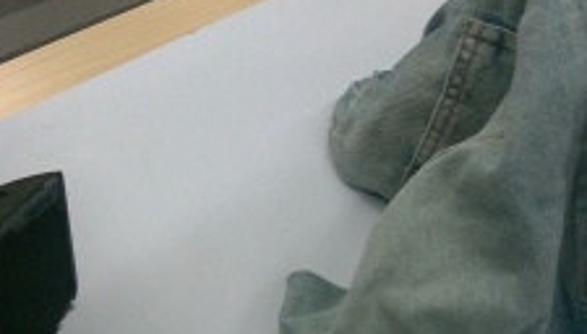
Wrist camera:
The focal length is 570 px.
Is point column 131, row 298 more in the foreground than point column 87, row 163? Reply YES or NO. YES
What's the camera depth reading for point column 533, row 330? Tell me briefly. Roughly 222 millimetres from the viewpoint.
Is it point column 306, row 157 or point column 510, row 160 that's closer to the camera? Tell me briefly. Point column 510, row 160 is closer.
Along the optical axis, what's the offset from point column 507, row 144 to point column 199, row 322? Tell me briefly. Point column 199, row 322 is 87 millimetres farther back.
